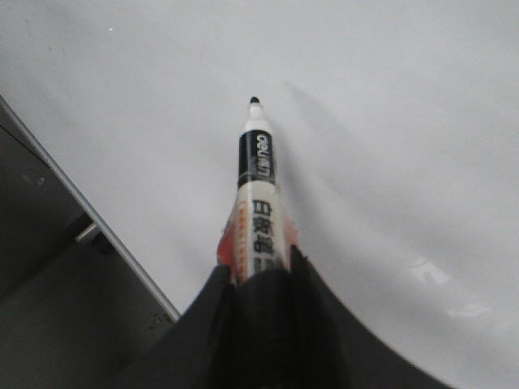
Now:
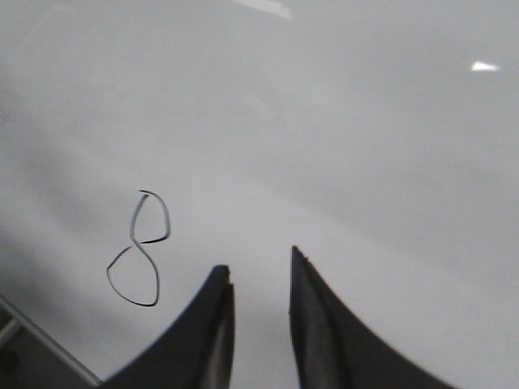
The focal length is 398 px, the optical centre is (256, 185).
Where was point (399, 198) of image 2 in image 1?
out of view
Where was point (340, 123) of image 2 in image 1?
out of view
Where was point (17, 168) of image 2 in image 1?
[91, 42]
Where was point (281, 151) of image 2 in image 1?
out of view
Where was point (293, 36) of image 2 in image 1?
out of view
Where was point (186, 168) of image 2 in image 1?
[358, 50]
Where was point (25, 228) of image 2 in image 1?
[104, 127]
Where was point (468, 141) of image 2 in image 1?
out of view
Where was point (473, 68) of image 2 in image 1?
out of view
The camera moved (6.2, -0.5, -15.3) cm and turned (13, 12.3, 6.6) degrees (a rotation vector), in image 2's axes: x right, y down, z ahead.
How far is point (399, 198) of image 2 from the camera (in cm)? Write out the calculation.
In image 1: out of view, so can't triangulate
Estimated depth ≈ 26.1 cm
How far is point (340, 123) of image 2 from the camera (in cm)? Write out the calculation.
In image 1: out of view, so can't triangulate
Estimated depth ≈ 27.1 cm
